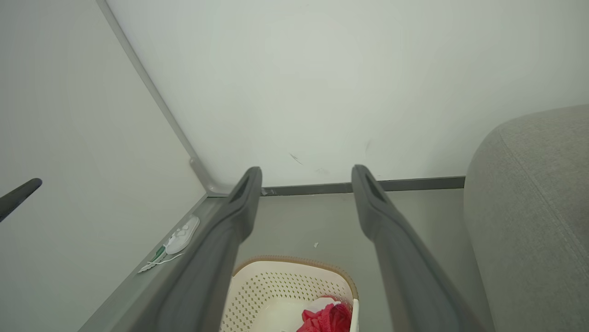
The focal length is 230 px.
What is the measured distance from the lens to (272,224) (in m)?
0.81

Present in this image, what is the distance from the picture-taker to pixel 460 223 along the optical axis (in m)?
0.58

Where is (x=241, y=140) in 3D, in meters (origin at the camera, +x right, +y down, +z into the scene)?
(-0.192, -0.087, 0.830)

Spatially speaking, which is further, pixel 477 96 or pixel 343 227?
pixel 343 227

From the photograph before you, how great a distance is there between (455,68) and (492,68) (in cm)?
7.2

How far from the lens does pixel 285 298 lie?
1.821ft

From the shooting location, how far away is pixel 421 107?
0.58 metres

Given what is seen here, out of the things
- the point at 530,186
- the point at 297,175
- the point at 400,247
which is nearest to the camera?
the point at 400,247

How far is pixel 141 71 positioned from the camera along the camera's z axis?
30.70 inches

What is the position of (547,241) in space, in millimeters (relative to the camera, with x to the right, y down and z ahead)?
(256, 78, 215)

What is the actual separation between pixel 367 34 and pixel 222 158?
661mm

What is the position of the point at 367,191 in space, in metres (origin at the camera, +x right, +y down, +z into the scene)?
(0.029, 0.010, 0.089)

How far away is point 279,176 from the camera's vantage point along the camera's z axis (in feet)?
2.88

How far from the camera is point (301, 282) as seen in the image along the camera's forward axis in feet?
1.67

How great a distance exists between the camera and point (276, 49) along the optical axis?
60.4 centimetres

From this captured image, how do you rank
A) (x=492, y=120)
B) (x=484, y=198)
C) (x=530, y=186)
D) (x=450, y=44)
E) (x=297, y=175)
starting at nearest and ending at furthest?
(x=530, y=186)
(x=484, y=198)
(x=450, y=44)
(x=492, y=120)
(x=297, y=175)

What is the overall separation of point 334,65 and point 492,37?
0.33 m

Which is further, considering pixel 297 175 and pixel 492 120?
pixel 297 175

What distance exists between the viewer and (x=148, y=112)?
2.598 ft

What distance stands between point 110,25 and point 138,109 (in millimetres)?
263

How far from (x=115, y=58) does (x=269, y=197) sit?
708 mm

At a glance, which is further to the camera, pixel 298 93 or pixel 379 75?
pixel 298 93

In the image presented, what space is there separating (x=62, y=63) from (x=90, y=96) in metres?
0.10
